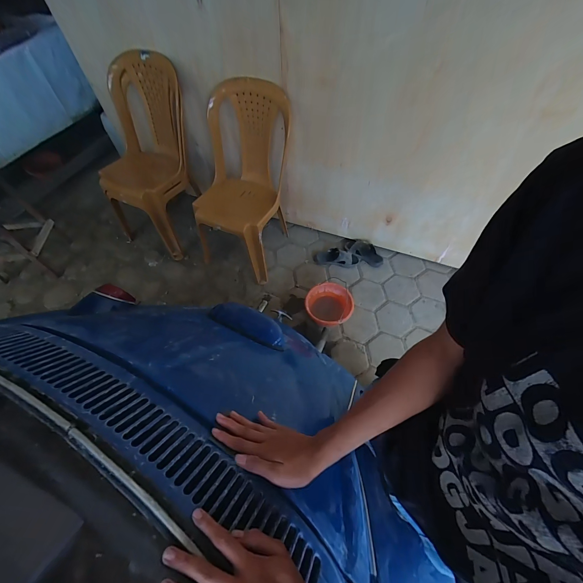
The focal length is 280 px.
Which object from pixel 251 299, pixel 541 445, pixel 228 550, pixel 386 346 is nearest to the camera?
pixel 541 445

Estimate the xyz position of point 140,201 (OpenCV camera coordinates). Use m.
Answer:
(-0.760, -0.449, 1.425)

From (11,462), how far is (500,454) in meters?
0.639

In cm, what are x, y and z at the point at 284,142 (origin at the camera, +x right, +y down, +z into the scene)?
(-3.4, -75.4, 144.1)

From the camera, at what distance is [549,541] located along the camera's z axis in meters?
0.210

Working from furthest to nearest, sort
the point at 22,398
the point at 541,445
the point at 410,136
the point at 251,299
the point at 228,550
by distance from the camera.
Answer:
the point at 251,299
the point at 410,136
the point at 22,398
the point at 228,550
the point at 541,445

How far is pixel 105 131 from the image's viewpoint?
1.908m

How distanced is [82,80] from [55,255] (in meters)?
1.108

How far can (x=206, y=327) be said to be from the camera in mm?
746

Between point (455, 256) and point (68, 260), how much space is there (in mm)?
2342

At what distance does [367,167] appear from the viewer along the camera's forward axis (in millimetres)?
1275

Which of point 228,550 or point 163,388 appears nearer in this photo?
point 228,550

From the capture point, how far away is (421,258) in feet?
5.542

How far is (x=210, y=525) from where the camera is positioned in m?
0.326

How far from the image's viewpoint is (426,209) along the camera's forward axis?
132.8cm

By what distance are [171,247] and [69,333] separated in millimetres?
1219

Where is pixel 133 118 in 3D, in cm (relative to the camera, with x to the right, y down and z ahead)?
(-84.9, -92.7, 152.3)

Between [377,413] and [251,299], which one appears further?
[251,299]

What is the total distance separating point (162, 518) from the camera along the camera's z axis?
12.69 inches

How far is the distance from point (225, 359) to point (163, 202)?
47.62 inches

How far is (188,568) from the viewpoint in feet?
0.970

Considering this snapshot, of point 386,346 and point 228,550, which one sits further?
point 386,346

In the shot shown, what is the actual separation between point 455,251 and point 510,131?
659 mm
